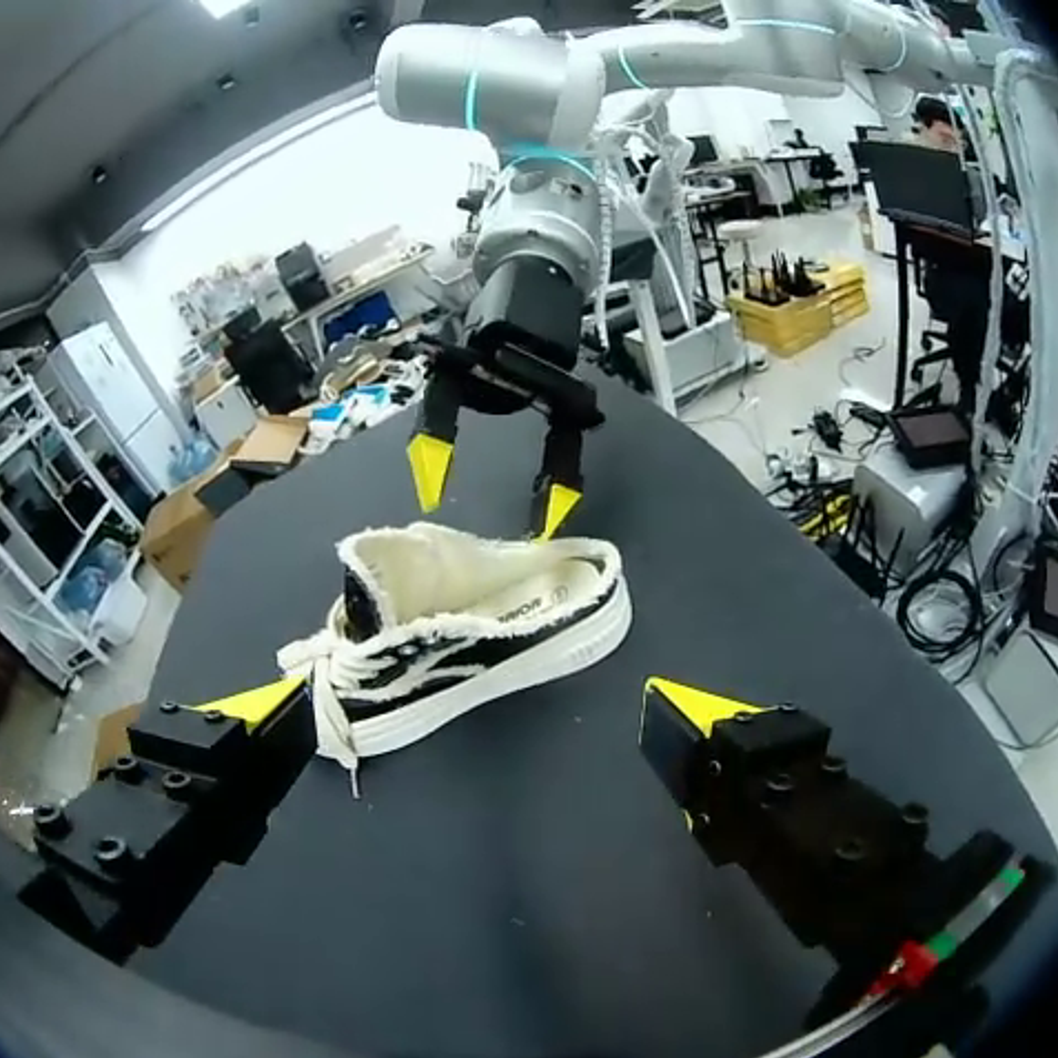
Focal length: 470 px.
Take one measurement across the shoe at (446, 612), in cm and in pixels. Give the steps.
Actual size ≈ 12.7 cm
Opposite edges: (399, 525), (493, 699)
Size in pixels = √((493 − 399)² + (699 − 525)²) = 198 px
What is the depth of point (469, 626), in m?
0.238
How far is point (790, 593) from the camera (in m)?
0.258
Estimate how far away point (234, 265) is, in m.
3.740
